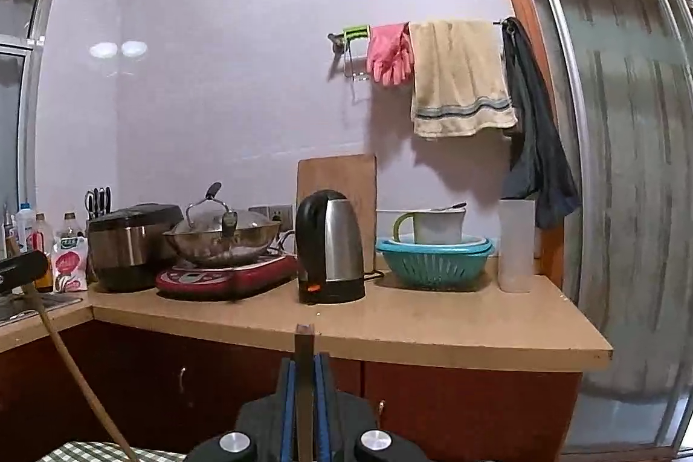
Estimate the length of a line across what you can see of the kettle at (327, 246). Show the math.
True span ≈ 13.9 cm
Endpoints: (296, 248), (360, 244)
Span in pixels = √((360 − 296)² + (248 − 244)²) = 64 px
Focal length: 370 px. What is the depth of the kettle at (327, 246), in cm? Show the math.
Depth = focal length × true span ÷ span in pixels = 370 × 13.9 ÷ 64 = 80.4 cm
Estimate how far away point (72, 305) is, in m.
0.878
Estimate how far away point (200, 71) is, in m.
1.276
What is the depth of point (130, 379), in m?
0.874
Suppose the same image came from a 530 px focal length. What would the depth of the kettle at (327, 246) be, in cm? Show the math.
Depth = focal length × true span ÷ span in pixels = 530 × 13.9 ÷ 64 = 115.1 cm
